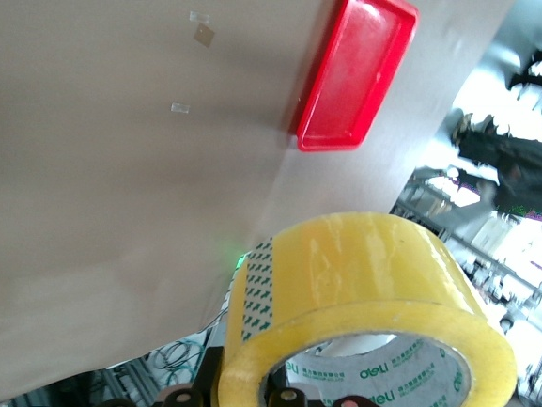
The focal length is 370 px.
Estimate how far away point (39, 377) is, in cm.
72.0
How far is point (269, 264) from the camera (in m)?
0.144
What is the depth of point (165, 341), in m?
0.951
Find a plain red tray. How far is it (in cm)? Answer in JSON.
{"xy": [373, 32], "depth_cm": 77.1}
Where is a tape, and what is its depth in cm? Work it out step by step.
Position in the image: (371, 281)
Edges: (227, 331), (498, 329)
Size in the image = √((498 - 227)² + (331 - 329)²) = 271 px
True size ≈ 9.2 cm
Distance from the camera = focal length · true size / size in the image = 370 · 9.2 / 271 = 12.6 cm
